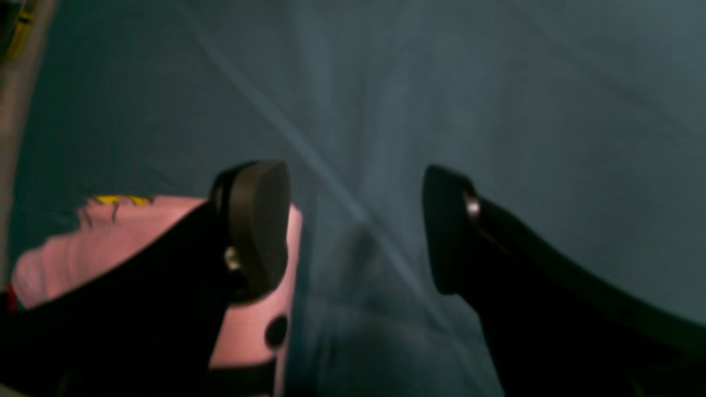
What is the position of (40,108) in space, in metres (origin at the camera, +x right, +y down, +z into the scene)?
(-0.403, -0.117, 0.382)

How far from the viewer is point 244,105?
23.7cm

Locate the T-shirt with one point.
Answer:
(100, 243)

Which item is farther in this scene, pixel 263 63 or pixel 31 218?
pixel 31 218

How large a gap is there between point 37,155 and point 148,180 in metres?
0.23

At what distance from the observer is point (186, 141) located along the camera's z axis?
0.26 metres

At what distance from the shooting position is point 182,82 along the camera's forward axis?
271 millimetres

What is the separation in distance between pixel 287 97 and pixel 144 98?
0.17m

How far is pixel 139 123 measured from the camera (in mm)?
288

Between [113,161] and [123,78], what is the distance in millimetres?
89

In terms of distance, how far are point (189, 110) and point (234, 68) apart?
0.06 meters

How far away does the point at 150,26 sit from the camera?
307 mm

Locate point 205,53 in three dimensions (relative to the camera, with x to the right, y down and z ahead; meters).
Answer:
(-0.131, -0.128, 0.265)

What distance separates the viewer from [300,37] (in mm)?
222

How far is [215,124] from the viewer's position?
0.25 meters

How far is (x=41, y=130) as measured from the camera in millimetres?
373
